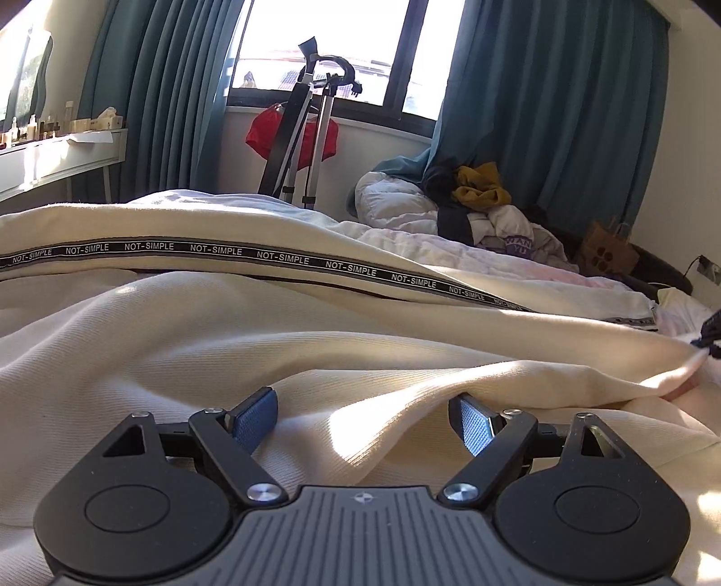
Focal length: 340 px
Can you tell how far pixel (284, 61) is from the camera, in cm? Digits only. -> 126.1
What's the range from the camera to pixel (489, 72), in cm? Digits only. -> 111.9
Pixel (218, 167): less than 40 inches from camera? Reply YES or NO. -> NO.
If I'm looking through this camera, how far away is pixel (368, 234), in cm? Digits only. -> 47.2
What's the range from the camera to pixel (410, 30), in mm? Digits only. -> 1198
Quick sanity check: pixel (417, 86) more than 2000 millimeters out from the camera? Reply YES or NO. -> NO.
